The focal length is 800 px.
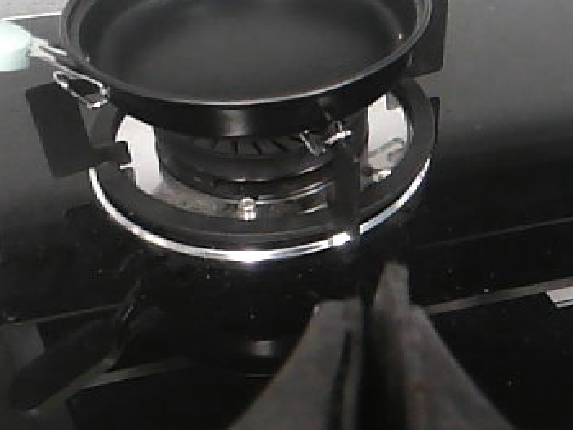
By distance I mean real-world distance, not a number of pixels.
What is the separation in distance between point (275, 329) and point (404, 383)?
0.246m

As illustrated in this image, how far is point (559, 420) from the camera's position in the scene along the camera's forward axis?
11.69 inches

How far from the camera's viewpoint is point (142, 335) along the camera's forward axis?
13.50 inches

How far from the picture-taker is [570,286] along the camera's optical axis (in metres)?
0.343

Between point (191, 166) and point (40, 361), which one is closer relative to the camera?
point (40, 361)

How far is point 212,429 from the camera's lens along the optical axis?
12.10 inches

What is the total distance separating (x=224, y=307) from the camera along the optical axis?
349 millimetres

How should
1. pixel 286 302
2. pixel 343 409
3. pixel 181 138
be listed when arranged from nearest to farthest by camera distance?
1. pixel 343 409
2. pixel 286 302
3. pixel 181 138

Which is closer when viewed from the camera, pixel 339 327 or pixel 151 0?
pixel 339 327

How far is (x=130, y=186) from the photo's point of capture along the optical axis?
0.390m

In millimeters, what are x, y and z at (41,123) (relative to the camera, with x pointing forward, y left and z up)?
(377, 109, 41)

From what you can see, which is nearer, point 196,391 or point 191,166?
point 196,391

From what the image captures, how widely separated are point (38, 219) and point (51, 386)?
100 mm

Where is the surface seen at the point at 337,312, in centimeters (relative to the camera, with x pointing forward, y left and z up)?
(11.5, -0.7, -1.4)

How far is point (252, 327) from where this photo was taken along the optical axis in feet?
1.118

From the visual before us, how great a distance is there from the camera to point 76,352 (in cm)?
34.0

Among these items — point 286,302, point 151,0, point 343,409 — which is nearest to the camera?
point 343,409

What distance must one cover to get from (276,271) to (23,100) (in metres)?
0.206

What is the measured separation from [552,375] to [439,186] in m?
0.119

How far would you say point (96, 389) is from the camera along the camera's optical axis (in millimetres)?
326

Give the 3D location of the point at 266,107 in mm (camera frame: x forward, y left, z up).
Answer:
(308, 7, 41)

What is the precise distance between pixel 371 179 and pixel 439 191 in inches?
1.42

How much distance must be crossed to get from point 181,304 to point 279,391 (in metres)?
0.263
